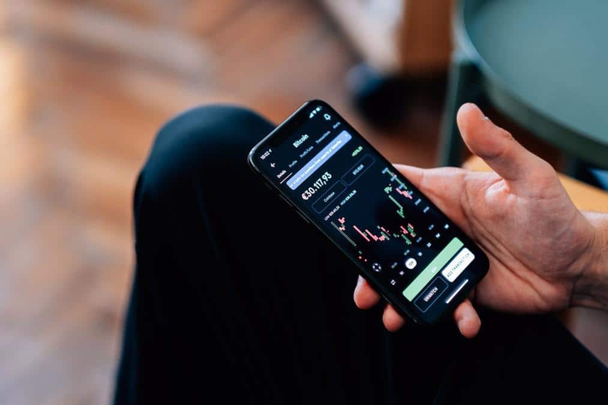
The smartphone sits 59.9 cm from the camera.
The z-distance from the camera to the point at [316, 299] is 60.1 cm.
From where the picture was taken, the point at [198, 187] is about 61.4 cm away.
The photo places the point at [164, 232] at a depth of 61.2 cm.
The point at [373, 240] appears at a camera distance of 59.4 cm.
